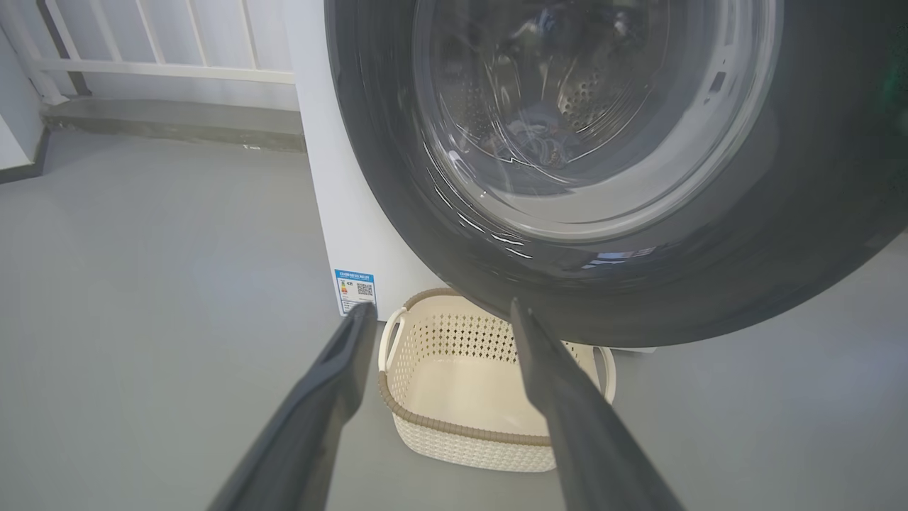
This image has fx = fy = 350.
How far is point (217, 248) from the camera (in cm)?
71.9
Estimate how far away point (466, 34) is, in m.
0.358
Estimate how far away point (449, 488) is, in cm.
41.2
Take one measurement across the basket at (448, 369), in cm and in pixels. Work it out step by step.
Physical size ≈ 22.5 cm
Endpoints: (421, 293), (485, 468)
Size in pixels = √((485 − 421)² + (468 − 293)²) = 186 px
